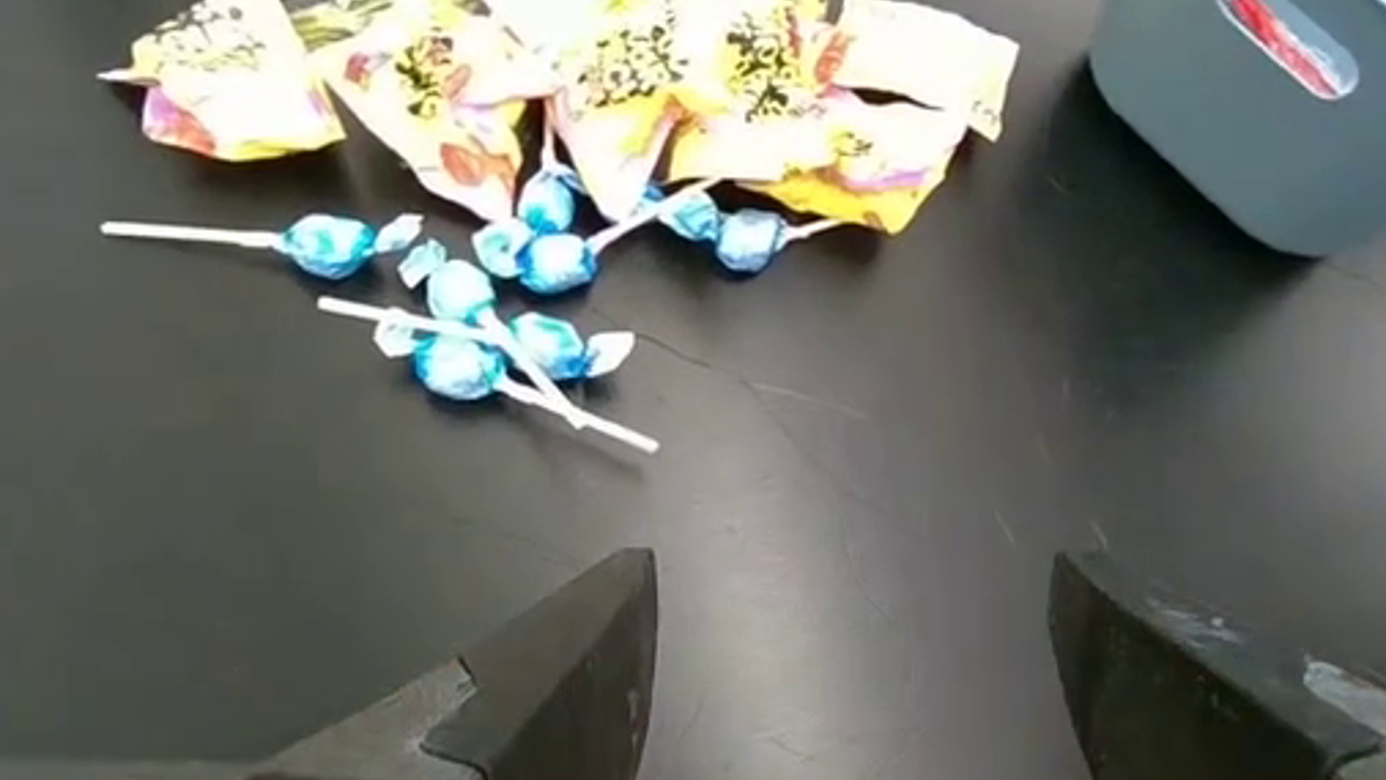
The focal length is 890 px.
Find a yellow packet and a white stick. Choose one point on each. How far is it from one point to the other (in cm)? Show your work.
Yellow packet: pixel (236, 108), depth ~ 27.5 cm
White stick: pixel (119, 228), depth ~ 27.8 cm
Difference across the image ~ 5.4 cm
Depth difference = 27.8 - 27.5 = 0.3 cm
Straight-line distance = sqrt(difference across the image**2 + depth difference**2) = sqrt(5.4**2 + 0.3**2) = 5.4 cm
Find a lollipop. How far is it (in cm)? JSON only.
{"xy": [327, 242], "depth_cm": 27.7}
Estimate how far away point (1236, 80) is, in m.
0.344
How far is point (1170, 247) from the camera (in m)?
0.382
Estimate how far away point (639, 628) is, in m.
0.093
